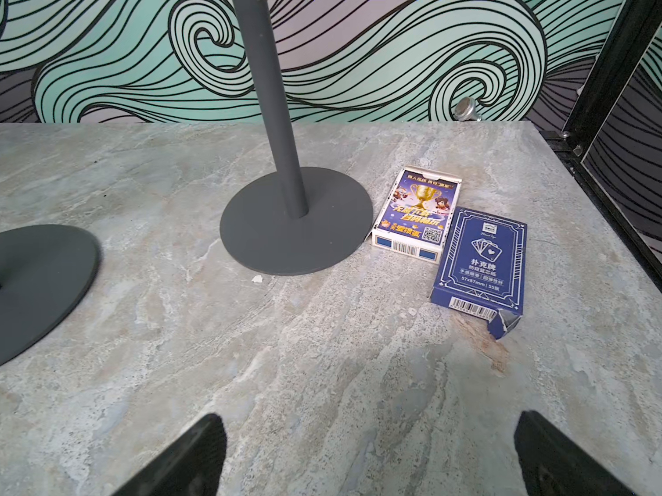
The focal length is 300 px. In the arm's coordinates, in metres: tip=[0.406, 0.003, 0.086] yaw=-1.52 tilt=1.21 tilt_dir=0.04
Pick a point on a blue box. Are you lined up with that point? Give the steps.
Blue box: pixel (478, 286)
Spot straight below the gripper: (361, 476)
Offset right in the picture ≈ 0.081 m
Offset up in the picture ≈ 0.105 m
Picture right, in the arm's axes = (cos(yaw), sin(yaw)) = (cos(-1.52), sin(-1.52)) = (0.051, -0.999)
Picture up, in the arm's axes = (-sin(yaw), cos(yaw)) = (0.999, 0.051)
Move = offset right × picture right + offset up × picture up = 0.081 × (0.051, -0.999) + 0.105 × (0.999, 0.051) = (0.109, -0.076) m
Goal = tip + move = (0.406, 0.003) + (0.109, -0.076) = (0.515, -0.073) m
Distance to move = √(0.109² + (-0.076)²) = 0.133 m
Lined up (within 0.02 m)? 0.133 ≥ 0.02, so no
